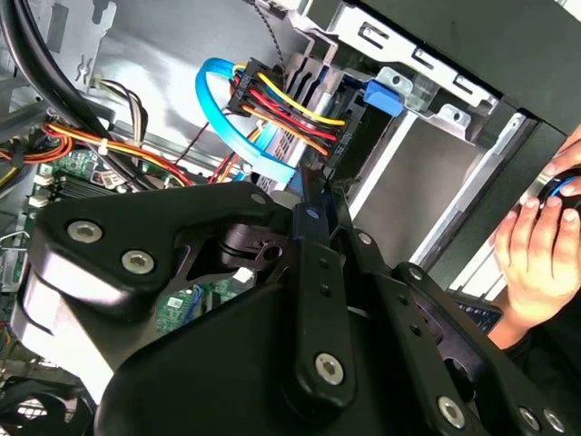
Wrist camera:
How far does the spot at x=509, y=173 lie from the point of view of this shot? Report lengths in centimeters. Depth: 16.6 centimeters.
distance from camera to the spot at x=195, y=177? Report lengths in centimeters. Looks like 31.8 centimeters.
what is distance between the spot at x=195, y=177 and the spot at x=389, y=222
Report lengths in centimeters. 17.1 centimeters or so.
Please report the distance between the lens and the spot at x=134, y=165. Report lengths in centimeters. The camera is 23.9 centimeters from the spot at x=134, y=165.
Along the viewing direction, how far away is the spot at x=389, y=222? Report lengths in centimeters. Depth: 25.9 centimeters.
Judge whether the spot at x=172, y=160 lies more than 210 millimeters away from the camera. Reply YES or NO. YES.
